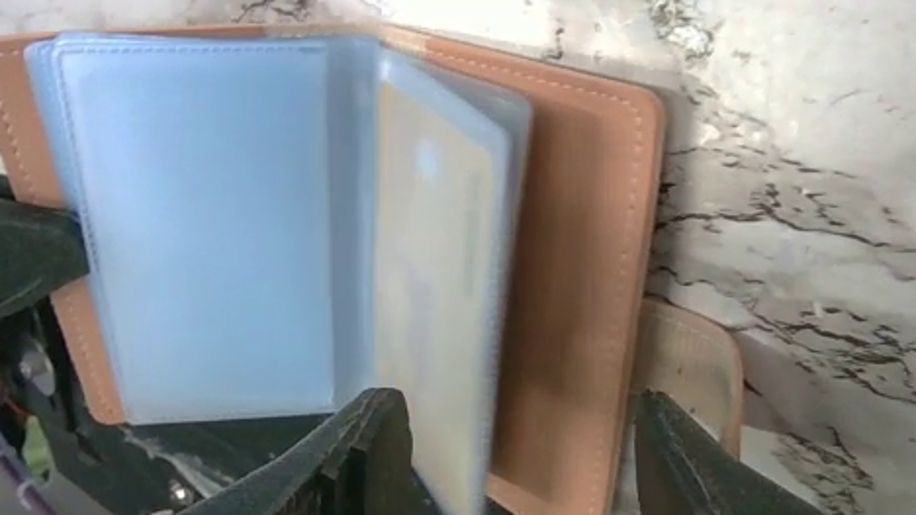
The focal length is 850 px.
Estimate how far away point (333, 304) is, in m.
0.205
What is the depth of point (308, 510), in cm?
9.3
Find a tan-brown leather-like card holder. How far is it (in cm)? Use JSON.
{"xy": [597, 116], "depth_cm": 15.1}
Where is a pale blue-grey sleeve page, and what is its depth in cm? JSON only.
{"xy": [188, 120], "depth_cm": 17.8}
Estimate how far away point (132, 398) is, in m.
0.214
